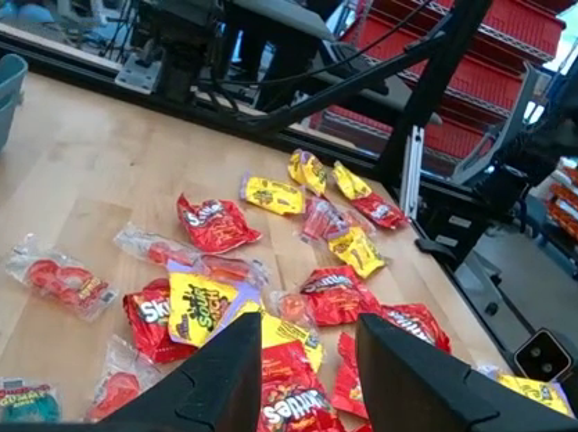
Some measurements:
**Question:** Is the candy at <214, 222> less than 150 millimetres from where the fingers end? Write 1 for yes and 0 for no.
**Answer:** 0

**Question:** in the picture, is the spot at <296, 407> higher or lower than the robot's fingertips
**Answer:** Lower

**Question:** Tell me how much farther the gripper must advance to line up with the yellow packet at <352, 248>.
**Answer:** 35.1 centimetres

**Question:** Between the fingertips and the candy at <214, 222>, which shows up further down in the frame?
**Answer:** The fingertips

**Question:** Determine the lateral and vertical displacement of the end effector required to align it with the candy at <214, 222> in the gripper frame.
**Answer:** Left: 6.9 centimetres, then down: 6.2 centimetres

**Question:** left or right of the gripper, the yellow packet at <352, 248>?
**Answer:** Right

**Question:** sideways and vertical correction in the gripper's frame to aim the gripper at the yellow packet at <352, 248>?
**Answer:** Right: 7.0 centimetres, then down: 10.1 centimetres

